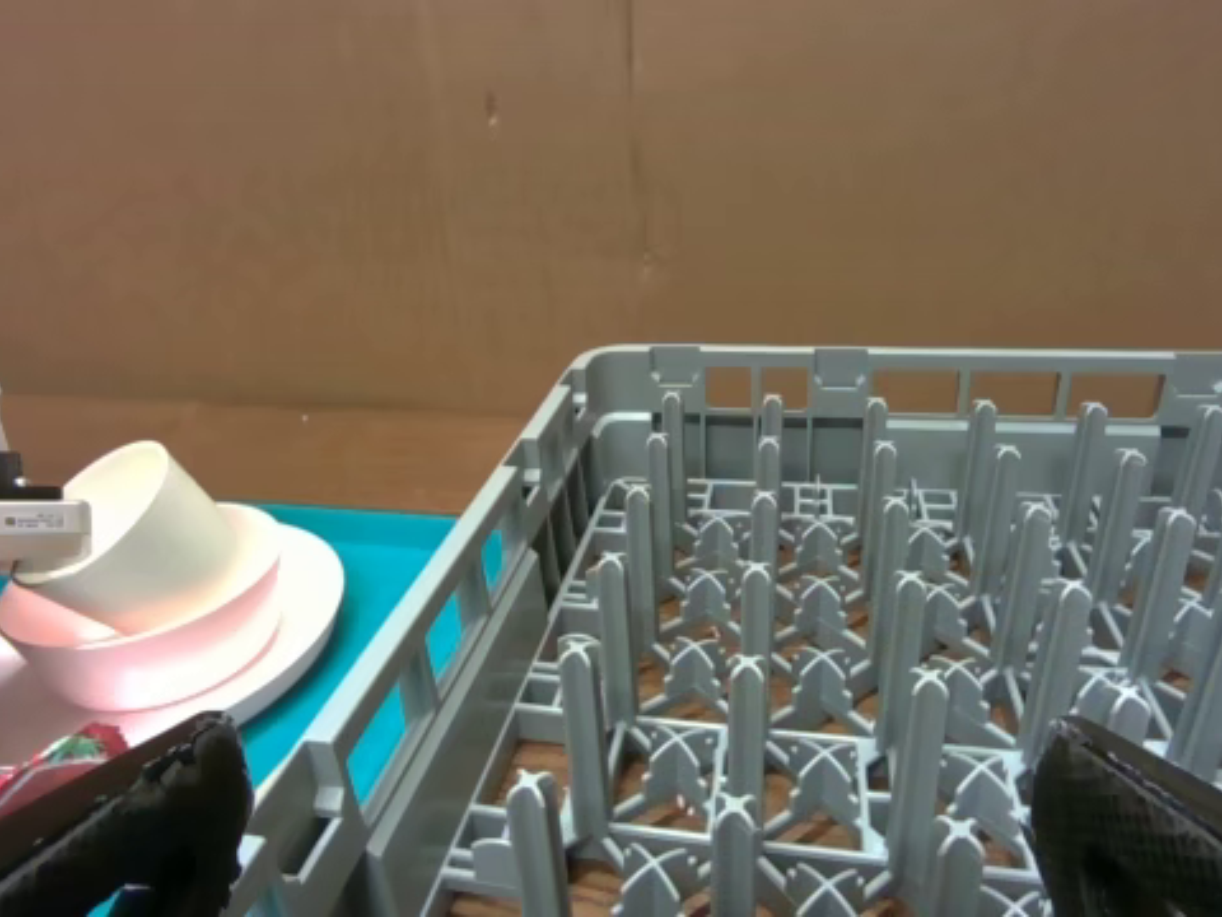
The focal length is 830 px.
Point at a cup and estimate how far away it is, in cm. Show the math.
Location: (161, 531)
Edge pixels: (94, 617), (180, 470)
Span in pixels = √((180 - 94)² + (617 - 470)²) = 170 px
Physical span ≈ 6.9 cm
Depth = focal length · physical span / span in pixels = 830 · 6.9 / 170 = 33.7 cm
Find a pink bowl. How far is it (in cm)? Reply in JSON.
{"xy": [110, 671], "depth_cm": 33.9}
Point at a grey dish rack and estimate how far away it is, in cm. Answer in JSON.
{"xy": [754, 683], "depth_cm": 25.7}
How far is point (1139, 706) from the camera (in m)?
0.290
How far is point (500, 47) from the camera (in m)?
0.558
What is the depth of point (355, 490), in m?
0.571
